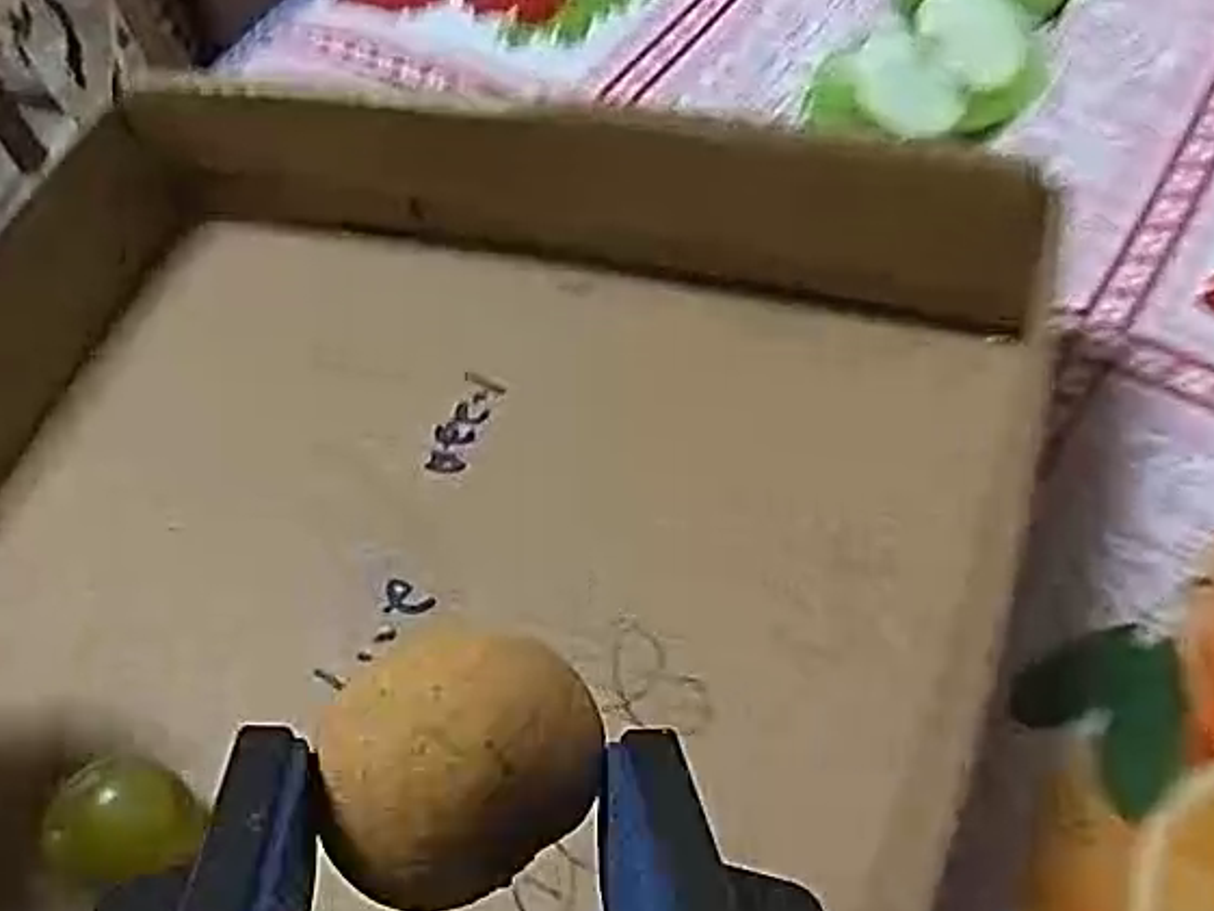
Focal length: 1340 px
Q: Taking x as the pixel column, increasing rightward, which object would argmax over x return: the green grape at <117, 814> or the round tan fruit at <457, 767>?
A: The round tan fruit
Q: If the round tan fruit at <457, 767> and the green grape at <117, 814> are sorted by x with reverse=False, which ends up last, the green grape at <117, 814> or the round tan fruit at <457, 767>?
A: The round tan fruit
